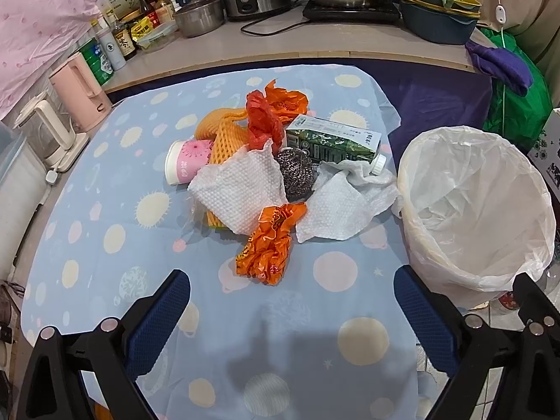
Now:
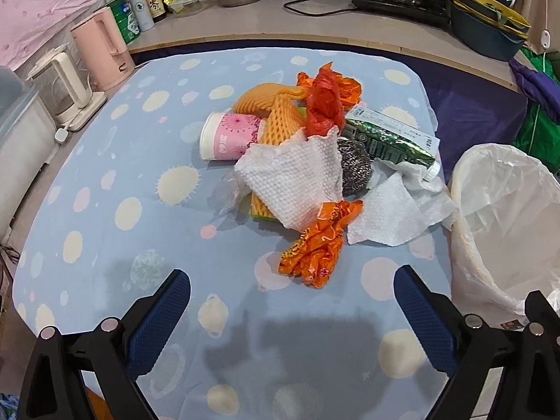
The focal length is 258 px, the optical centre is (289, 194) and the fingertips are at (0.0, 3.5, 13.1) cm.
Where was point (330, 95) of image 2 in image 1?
[260, 113]
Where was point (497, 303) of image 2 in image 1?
[458, 283]
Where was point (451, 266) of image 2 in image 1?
[407, 252]
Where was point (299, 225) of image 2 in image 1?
[248, 230]
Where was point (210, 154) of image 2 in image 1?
[174, 179]
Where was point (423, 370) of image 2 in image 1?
[389, 357]
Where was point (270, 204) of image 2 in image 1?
[219, 214]
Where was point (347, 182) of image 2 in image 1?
[290, 187]
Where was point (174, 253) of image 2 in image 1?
[154, 267]
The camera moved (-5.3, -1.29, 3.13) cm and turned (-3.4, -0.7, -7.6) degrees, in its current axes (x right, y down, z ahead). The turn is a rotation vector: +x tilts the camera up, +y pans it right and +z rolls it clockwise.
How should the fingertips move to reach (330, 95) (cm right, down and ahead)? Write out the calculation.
Match in image 1: (260, 113)
Lens distortion: too large to triangulate
Estimated depth ≈ 23.1 cm
Right of the camera ≈ 3.9 cm
Down from the camera ≈ -9.4 cm
From the fingertips = (right, down, depth) - fingertips = (3.9, -9.4, 23.1) - (0.0, 3.5, 13.1) = (3.9, -12.9, 10.0) cm
Is that point where the fingertips would close? no
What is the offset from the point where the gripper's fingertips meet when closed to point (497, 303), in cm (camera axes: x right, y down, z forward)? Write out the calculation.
Match in image 1: (458, 283)
Lens distortion: too large to triangulate
Estimated depth ≈ 18.2 cm
Right of the camera ≈ 21.4 cm
Down from the camera ≈ 11.3 cm
From the fingertips = (right, down, depth) - fingertips = (21.4, 11.3, 18.2) - (0.0, 3.5, 13.1) = (21.4, 7.8, 5.1) cm
Is that point where the fingertips would close? no
